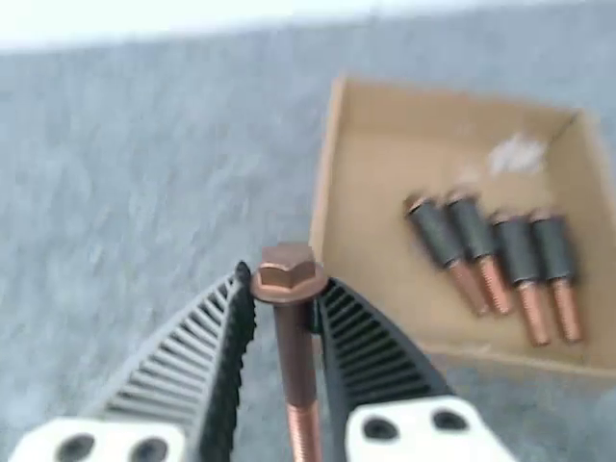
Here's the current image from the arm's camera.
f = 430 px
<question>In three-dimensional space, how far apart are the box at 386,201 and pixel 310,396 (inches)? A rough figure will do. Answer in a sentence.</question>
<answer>I'd say 6 inches.</answer>
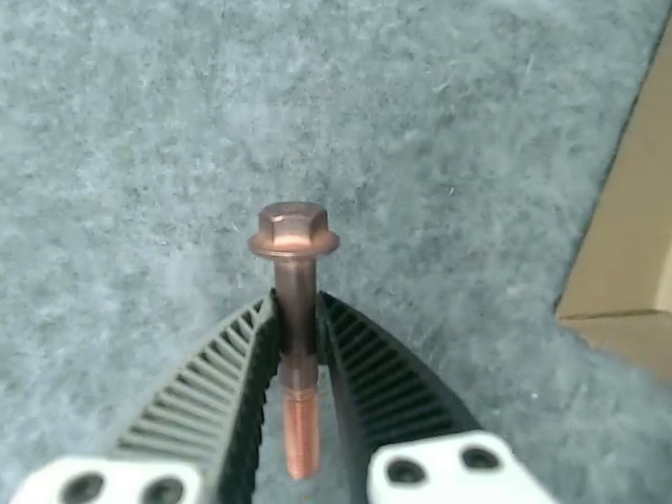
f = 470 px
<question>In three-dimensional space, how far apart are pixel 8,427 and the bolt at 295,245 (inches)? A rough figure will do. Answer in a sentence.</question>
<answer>I'd say 4 inches.</answer>
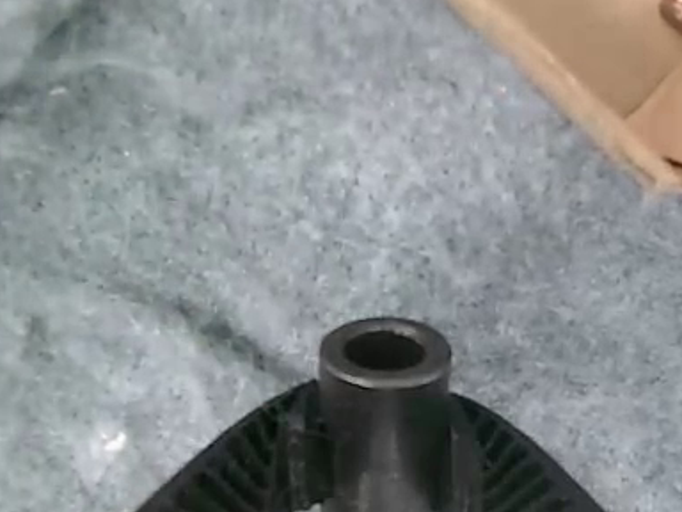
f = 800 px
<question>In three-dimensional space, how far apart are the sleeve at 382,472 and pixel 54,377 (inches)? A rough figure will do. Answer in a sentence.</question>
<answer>I'd say 3 inches.</answer>
